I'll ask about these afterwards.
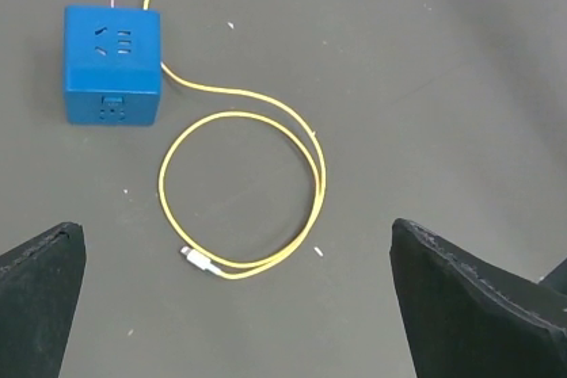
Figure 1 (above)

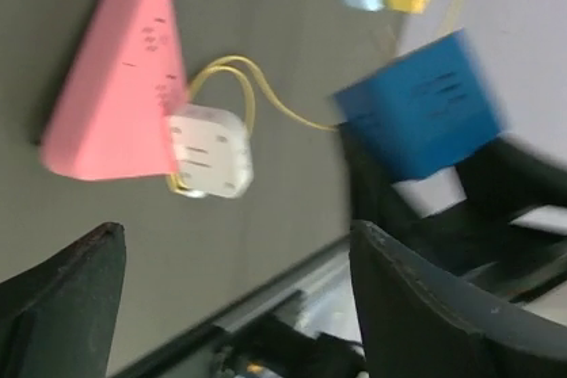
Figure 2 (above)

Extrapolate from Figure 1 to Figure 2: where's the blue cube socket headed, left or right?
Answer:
right
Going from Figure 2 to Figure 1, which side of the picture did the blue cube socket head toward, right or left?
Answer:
left
